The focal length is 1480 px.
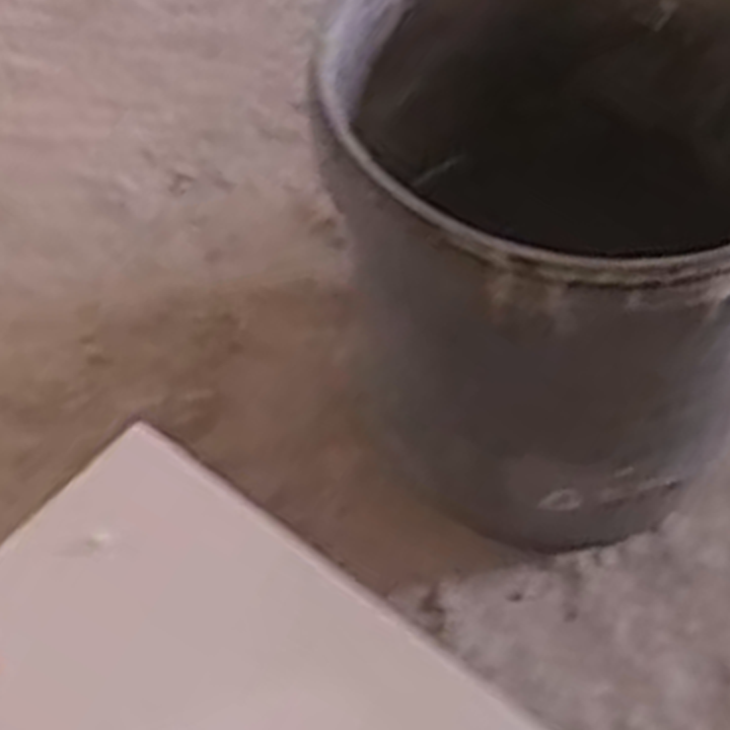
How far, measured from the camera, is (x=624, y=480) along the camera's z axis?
3.007 feet

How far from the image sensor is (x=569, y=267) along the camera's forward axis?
0.721m

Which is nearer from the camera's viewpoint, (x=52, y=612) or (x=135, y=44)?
(x=52, y=612)

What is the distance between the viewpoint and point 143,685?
577 mm

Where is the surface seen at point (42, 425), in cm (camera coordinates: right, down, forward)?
(-22.7, 4.2, 106.4)

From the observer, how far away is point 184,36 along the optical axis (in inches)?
51.35

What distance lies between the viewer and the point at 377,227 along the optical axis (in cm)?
76.3

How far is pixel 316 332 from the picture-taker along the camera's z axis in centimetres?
110.5

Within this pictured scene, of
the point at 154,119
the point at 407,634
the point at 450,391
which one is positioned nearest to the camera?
the point at 407,634

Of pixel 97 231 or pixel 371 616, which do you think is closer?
pixel 371 616

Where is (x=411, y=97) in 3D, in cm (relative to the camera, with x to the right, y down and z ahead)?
(3.0, -17.4, 95.7)

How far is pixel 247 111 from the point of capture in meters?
1.247

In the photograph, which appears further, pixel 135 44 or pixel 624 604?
pixel 135 44

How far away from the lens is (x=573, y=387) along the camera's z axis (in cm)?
79.1

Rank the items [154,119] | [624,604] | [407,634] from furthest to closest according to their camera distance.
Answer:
1. [154,119]
2. [624,604]
3. [407,634]

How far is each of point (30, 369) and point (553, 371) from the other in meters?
0.456

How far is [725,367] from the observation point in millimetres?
824

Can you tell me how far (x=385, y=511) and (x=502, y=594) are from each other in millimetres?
103

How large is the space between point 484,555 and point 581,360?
0.873 feet

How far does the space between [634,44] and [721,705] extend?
1.430 feet

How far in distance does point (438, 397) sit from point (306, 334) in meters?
0.255

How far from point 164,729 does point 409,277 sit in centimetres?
29.1

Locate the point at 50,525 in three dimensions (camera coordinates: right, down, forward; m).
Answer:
(-0.127, 0.065, 0.615)
